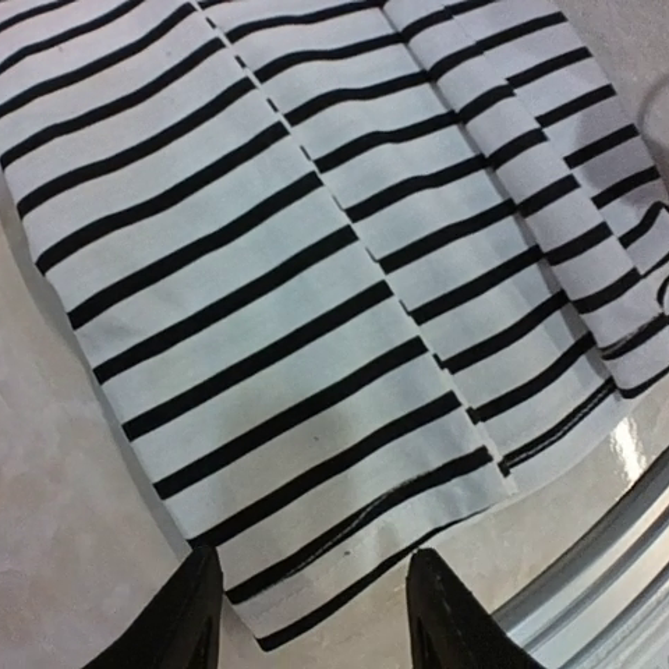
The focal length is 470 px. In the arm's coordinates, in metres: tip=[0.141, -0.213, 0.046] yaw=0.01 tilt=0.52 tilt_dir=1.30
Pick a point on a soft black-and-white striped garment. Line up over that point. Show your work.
Soft black-and-white striped garment: at (358, 244)
Going straight down, the gripper lands at: (295, 520)
Gap right in the image ≈ 0.018 m
Gap up in the image ≈ 0.080 m
Image right, in the arm's axes = (cos(yaw), sin(yaw)) = (cos(0.01), sin(0.01)) = (1.000, 0.010)
Image up, in the arm's axes = (-sin(yaw), cos(yaw)) = (-0.010, 1.000)
Move = gap right * image right + gap up * image up = 0.018 * (1.000, 0.010) + 0.080 * (-0.010, 1.000) = (0.017, 0.080) m
New position = tip + move = (0.141, -0.213) + (0.017, 0.080) = (0.158, -0.133) m
Distance to move = sqrt(0.017^2 + 0.080^2) = 0.082 m
Lined up to begin with (within 0.02 m)? 0.082 >= 0.02, so no
